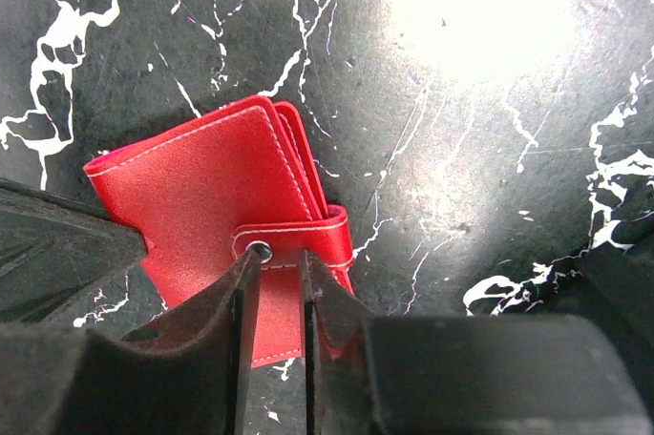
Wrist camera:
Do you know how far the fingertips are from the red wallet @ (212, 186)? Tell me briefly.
Around 3.4 centimetres, I'd say.
